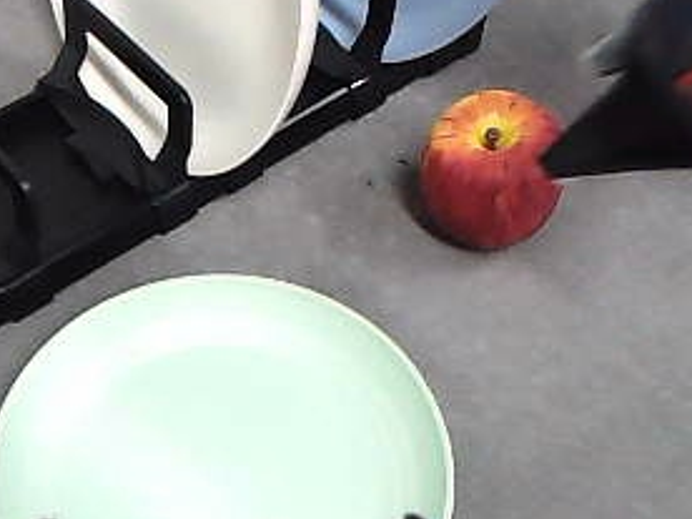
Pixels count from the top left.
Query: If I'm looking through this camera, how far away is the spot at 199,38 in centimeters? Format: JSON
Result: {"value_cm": 57.5}
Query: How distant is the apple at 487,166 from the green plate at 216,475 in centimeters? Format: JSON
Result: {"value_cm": 19.3}
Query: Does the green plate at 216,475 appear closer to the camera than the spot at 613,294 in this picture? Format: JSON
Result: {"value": true}
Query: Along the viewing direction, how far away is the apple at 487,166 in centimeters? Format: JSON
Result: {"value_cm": 55.1}
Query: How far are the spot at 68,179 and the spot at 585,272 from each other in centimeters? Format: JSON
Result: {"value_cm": 27.2}
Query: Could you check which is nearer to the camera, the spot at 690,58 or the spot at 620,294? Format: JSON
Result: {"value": "spot at 690,58"}
